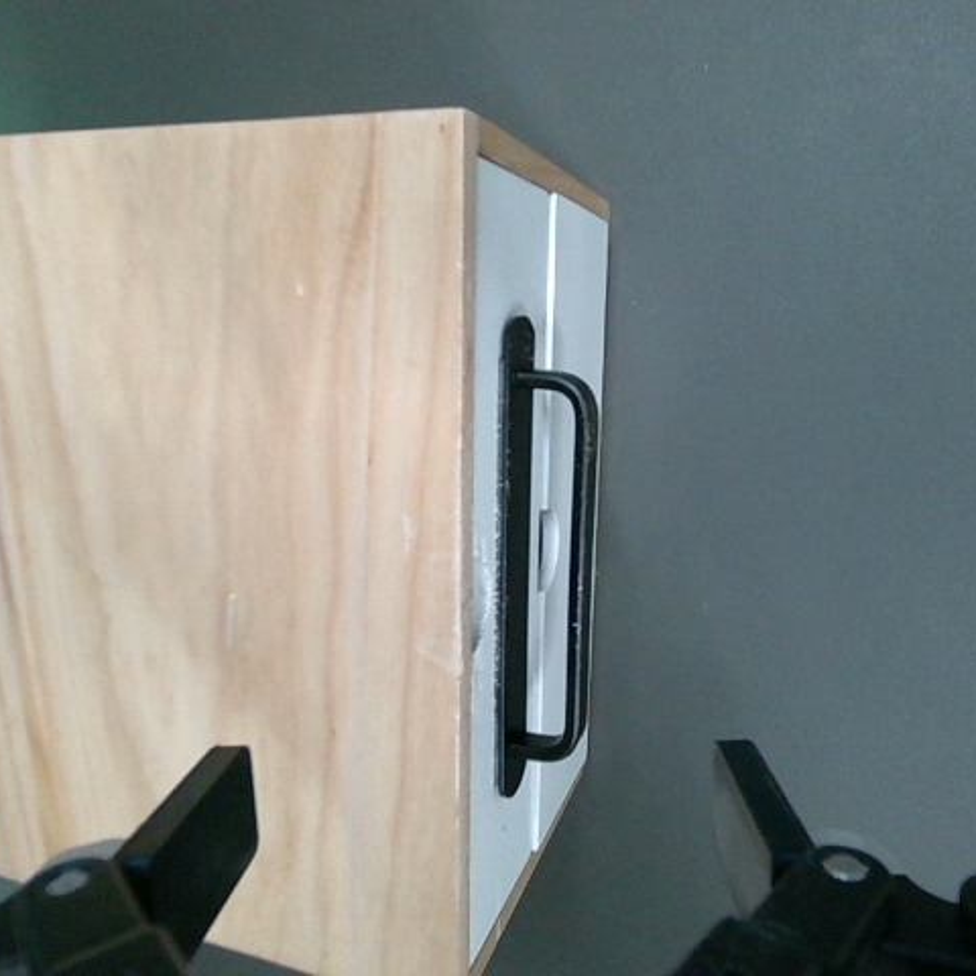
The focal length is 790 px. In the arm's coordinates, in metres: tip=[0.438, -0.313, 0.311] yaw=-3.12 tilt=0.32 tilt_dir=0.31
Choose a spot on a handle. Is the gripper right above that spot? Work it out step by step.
Handle: at (519, 743)
Spot straight below the gripper: (686, 508)
Offset right in the image ≈ -0.052 m
Offset up in the image ≈ -0.077 m
Image right, in the arm's axes = (cos(yaw), sin(yaw)) = (cos(-3.12), sin(-3.12)) = (-1.000, -0.022)
Image up, in the arm's axes = (-sin(yaw), cos(yaw)) = (0.022, -1.000)
Move = offset right × image right + offset up × image up = -0.052 × (-1.000, -0.022) + (-0.077) × (0.022, -1.000) = (0.050, 0.078) m
New position = tip + move = (0.438, -0.313) + (0.050, 0.078) = (0.488, -0.235) m
Length of the move = √(0.050² + 0.078²) = 0.093 m
Lined up (within 0.02 m)? 0.093 ≥ 0.02, so no
